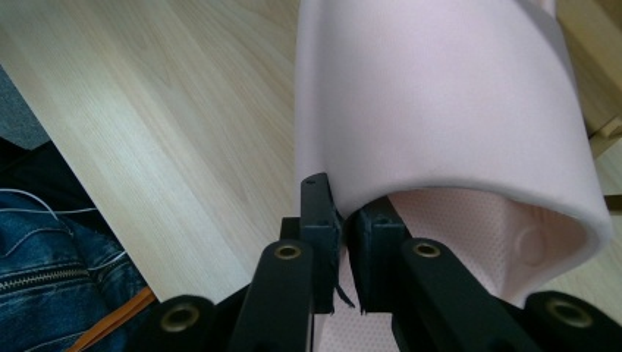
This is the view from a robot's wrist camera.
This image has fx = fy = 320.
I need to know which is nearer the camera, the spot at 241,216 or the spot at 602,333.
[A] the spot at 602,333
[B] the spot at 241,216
[A] the spot at 602,333

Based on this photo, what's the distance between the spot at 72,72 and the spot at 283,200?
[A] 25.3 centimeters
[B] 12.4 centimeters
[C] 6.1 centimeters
[A] 25.3 centimeters

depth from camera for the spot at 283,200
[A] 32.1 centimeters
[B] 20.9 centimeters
[A] 32.1 centimeters

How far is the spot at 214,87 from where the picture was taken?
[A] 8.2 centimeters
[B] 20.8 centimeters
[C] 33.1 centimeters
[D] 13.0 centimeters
[C] 33.1 centimeters

